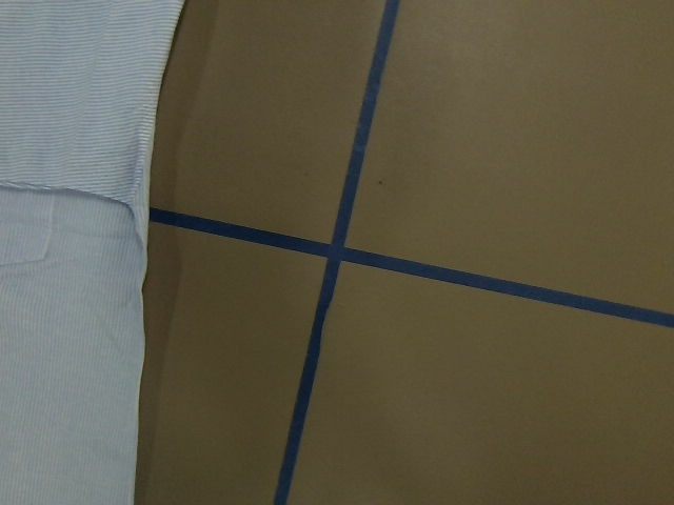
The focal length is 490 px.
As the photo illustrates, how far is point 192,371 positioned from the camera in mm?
360

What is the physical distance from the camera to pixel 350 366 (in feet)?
1.19

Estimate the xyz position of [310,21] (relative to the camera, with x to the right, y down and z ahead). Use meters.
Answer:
(-0.020, -0.167, 0.354)

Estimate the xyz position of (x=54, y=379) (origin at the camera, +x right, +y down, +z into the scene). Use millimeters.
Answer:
(-210, 95, 358)

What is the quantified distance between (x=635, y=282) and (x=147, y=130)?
37.3 centimetres

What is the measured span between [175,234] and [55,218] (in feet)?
0.29

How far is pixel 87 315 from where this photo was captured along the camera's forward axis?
0.36 metres

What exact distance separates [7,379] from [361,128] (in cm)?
31.8

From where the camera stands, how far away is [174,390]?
36.0cm

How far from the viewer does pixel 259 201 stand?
14.07 inches

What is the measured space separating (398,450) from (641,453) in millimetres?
185

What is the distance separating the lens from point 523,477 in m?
0.37

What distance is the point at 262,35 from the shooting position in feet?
1.16

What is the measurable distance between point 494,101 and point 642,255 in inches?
6.28

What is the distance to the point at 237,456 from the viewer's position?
363mm

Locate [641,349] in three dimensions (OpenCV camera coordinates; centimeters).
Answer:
(22.8, 7.4, 36.5)

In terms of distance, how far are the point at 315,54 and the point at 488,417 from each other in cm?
29.8

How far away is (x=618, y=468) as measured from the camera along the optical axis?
1.206 ft
